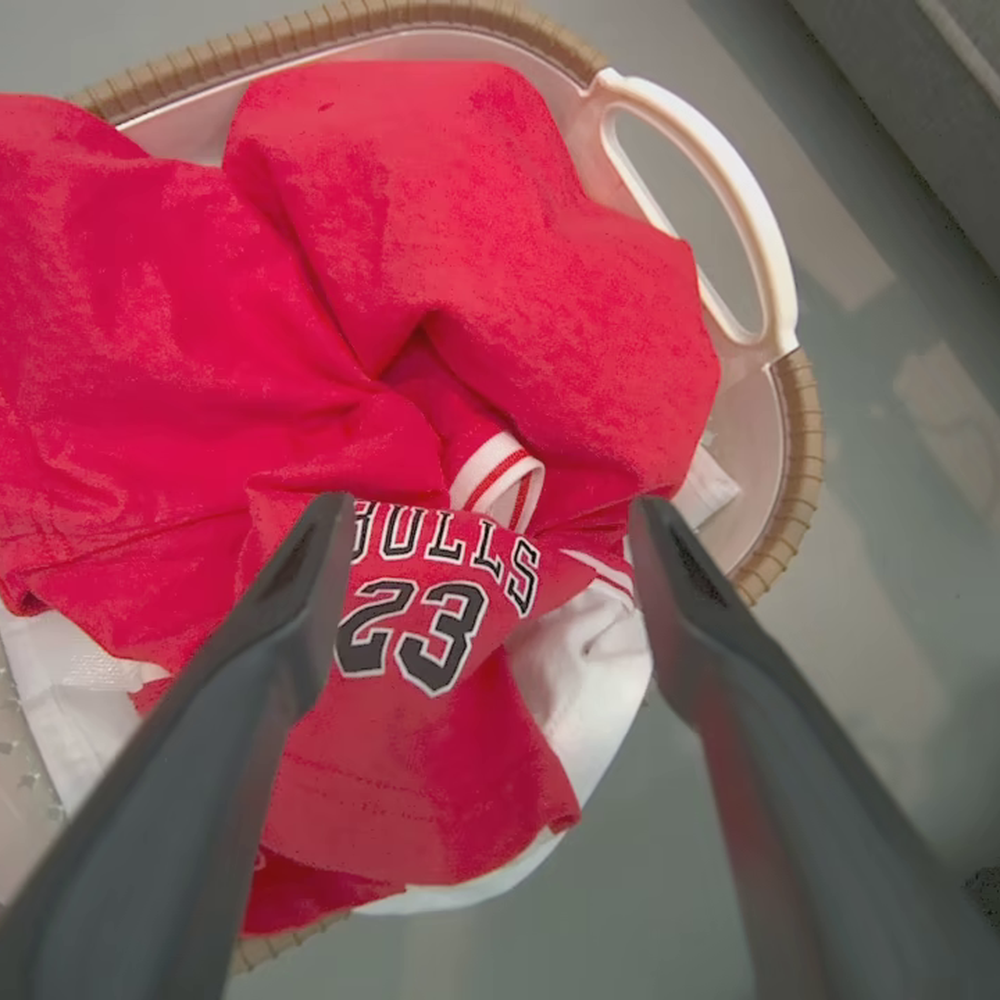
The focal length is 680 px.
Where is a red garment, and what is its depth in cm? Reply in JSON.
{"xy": [177, 345], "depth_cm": 20.2}
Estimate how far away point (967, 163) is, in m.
0.359
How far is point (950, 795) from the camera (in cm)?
37.5
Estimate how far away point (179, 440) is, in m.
0.217
